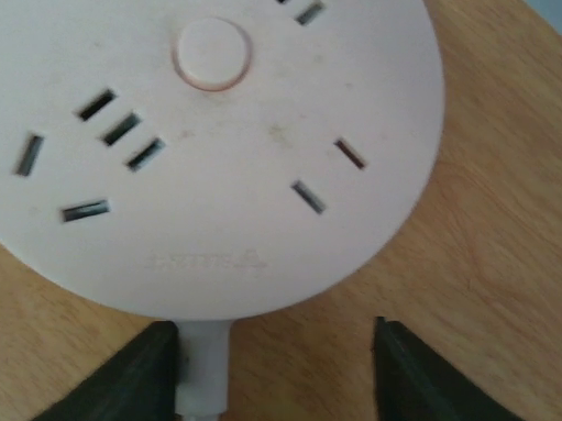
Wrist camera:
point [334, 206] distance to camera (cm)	8.1
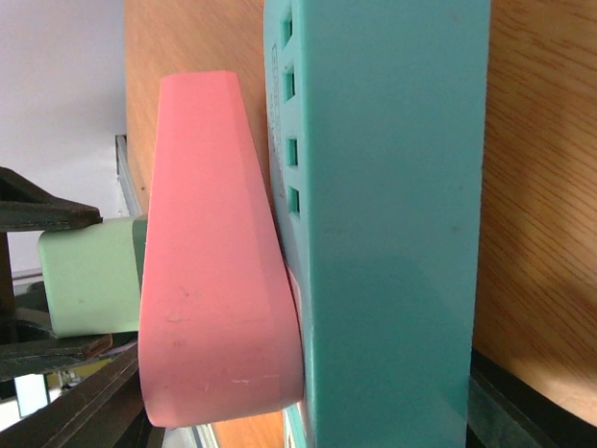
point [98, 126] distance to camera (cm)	58.8
